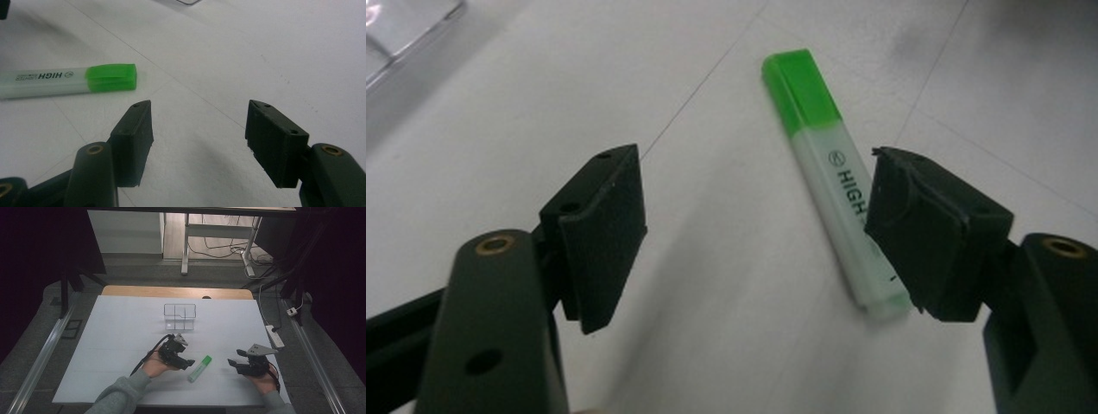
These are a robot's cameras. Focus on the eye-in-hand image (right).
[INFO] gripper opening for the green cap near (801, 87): 2.3 centimeters
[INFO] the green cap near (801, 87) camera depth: 16.3 centimeters
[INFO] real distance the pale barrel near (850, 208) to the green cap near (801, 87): 5.7 centimeters
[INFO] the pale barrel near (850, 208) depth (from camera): 14.8 centimeters
